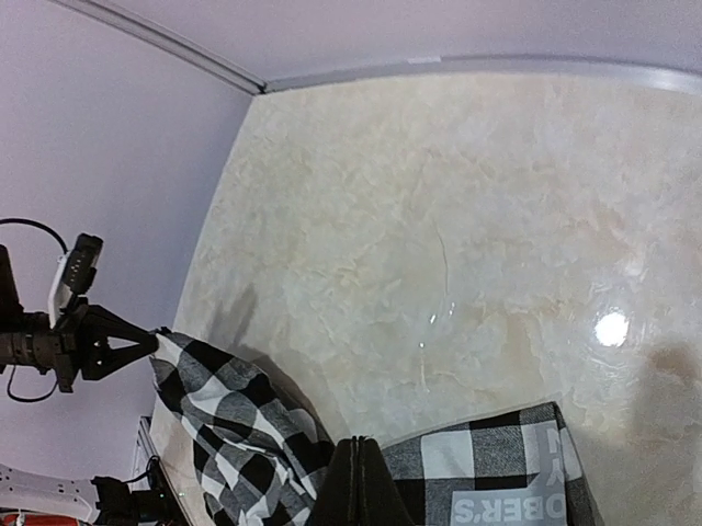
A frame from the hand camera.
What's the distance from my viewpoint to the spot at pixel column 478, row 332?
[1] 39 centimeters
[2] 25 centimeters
[2]
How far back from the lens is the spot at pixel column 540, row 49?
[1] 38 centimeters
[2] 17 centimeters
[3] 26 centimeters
[3]
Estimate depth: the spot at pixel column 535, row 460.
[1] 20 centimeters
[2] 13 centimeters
[1]
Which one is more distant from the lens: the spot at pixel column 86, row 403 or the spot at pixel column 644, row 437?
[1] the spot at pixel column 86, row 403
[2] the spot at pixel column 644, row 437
[1]
